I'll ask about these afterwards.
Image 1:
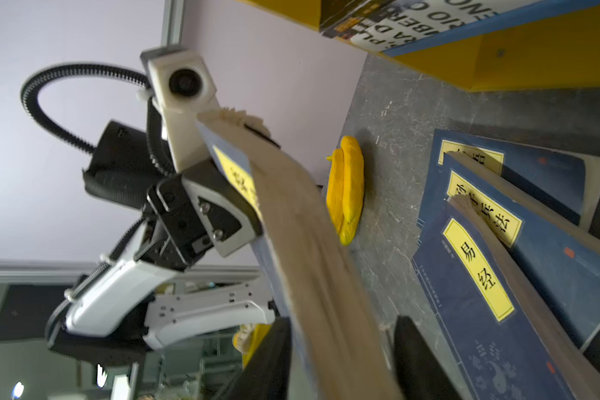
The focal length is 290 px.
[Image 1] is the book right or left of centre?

right

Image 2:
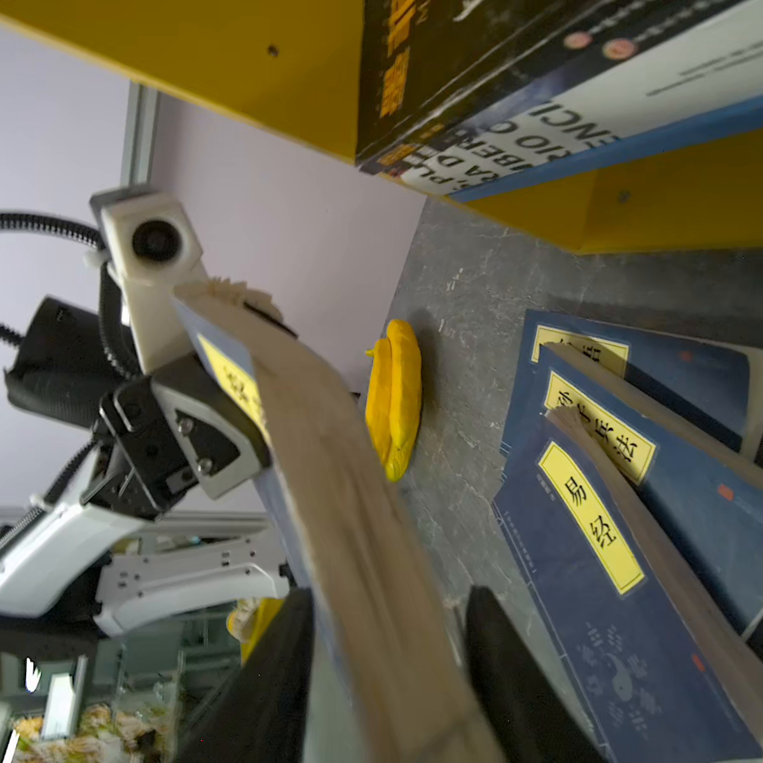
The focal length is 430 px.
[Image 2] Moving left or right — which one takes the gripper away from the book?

left

